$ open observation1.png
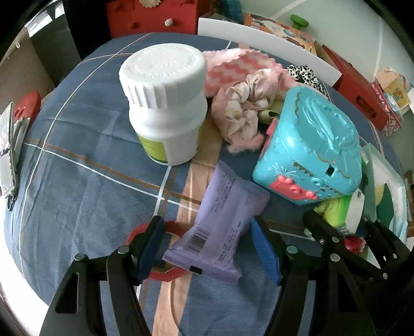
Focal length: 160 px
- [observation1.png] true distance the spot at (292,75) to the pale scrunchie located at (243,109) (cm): 17
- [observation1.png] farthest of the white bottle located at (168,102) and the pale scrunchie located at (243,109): pale scrunchie
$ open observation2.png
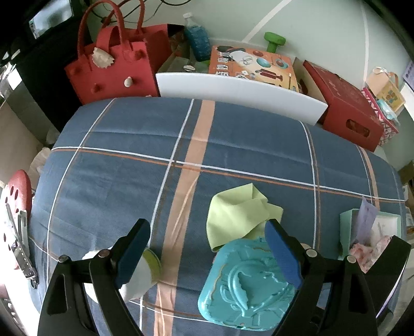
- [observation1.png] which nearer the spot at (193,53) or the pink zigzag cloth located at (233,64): spot at (193,53)
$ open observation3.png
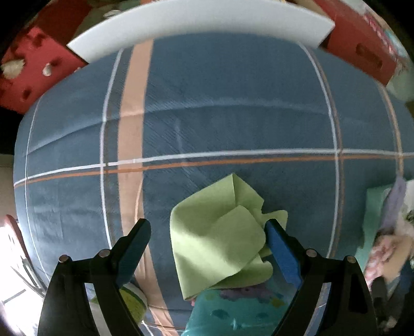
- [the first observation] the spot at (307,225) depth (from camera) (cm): 13
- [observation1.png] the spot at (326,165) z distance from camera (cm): 8
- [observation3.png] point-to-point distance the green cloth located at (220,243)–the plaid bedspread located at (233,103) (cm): 11
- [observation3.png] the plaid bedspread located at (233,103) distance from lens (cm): 12
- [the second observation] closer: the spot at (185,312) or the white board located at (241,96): spot at (185,312)
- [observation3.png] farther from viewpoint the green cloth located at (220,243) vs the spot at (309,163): spot at (309,163)
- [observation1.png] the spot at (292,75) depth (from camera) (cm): 20
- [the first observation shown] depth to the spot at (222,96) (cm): 14
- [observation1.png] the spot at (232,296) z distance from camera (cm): 12
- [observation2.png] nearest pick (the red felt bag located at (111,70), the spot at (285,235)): spot at (285,235)
